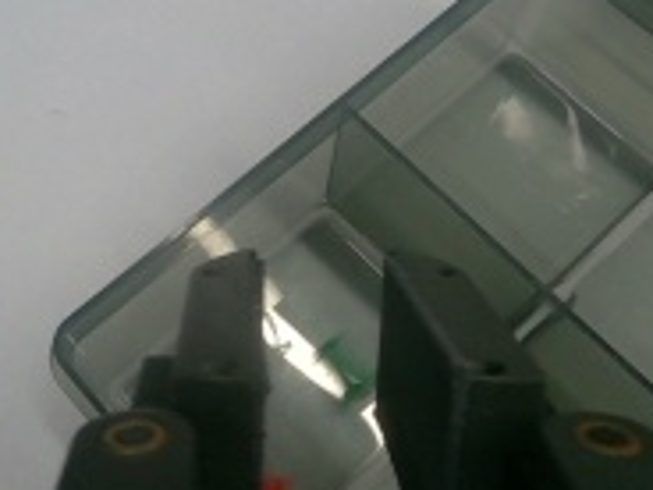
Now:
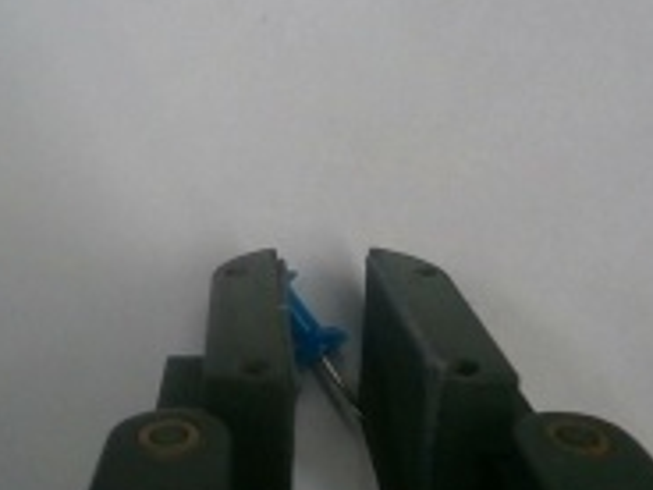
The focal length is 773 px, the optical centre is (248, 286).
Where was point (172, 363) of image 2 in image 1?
on the gripper
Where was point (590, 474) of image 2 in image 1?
on the gripper
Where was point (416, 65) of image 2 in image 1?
out of view
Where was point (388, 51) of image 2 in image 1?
out of view
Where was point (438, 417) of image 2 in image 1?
on the gripper
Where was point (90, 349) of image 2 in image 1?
out of view
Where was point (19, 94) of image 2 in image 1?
out of view
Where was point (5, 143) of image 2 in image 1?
out of view
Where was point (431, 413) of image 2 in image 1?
on the gripper
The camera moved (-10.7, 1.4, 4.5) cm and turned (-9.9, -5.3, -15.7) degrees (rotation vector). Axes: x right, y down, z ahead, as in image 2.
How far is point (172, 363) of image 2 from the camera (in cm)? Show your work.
Same point in image 1: it moves with the camera, so can't triangulate
Estimated depth ≈ 9.0 cm
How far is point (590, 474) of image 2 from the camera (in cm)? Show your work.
Same point in image 1: it moves with the camera, so can't triangulate
Estimated depth ≈ 6.4 cm
